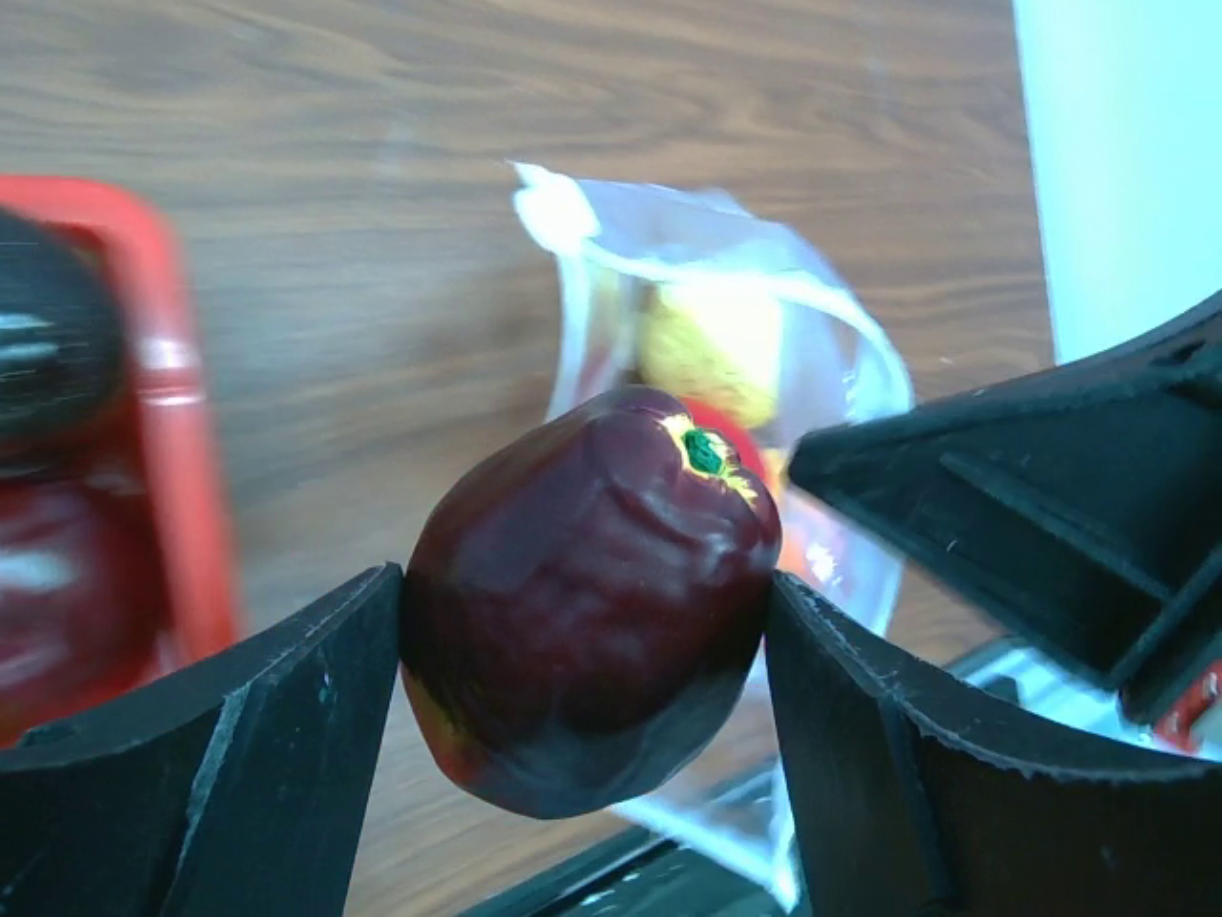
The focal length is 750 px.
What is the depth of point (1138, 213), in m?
0.590
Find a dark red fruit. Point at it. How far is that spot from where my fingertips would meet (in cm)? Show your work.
Where the fingertips would meet: pixel (582, 587), depth ≈ 14.8 cm
Dark red fruit: pixel (592, 572), depth ≈ 12.0 cm
Ahead = object depth − fingertip depth = 12.0 − 14.8 = -2.8 cm
Right of the fingertips ≈ 0.3 cm
Down from the fingertips ≈ -0.7 cm
Distance = √(ahead² + right² + down²) = √((-2.8)² + 0.3² + (-0.7)²) = 2.9 cm
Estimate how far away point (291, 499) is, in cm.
29.8
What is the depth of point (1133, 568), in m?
0.146
